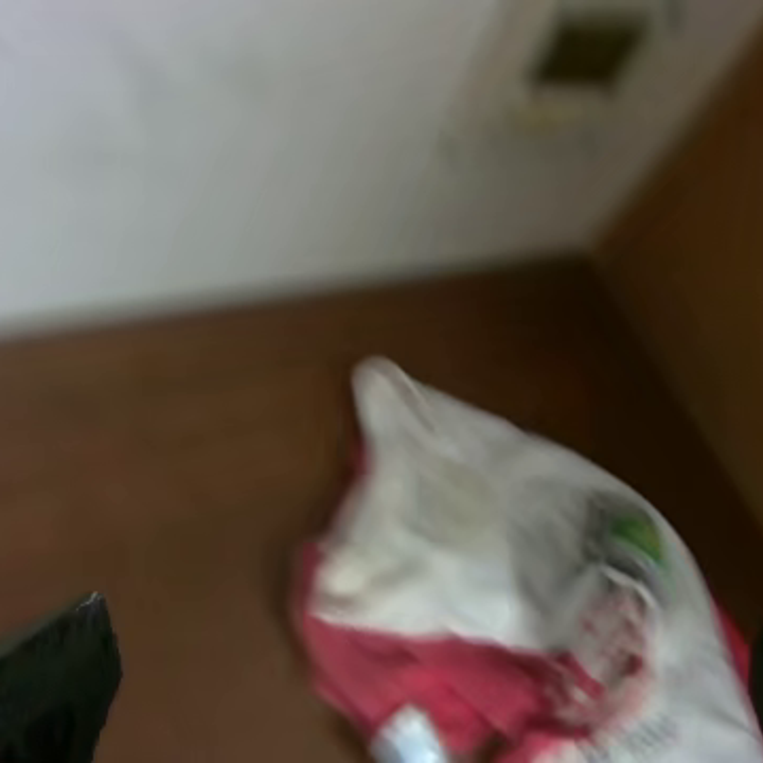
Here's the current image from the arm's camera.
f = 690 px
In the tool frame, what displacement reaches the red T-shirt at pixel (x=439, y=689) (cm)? right: 0.3 centimeters, down: 24.3 centimeters, forward: 20.3 centimeters
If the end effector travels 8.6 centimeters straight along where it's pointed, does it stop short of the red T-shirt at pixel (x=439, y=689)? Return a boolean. true
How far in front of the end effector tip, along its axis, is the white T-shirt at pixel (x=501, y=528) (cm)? 27.7 centimeters
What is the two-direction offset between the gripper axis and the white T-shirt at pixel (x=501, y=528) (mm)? right: 40 millimeters, down: 189 millimeters
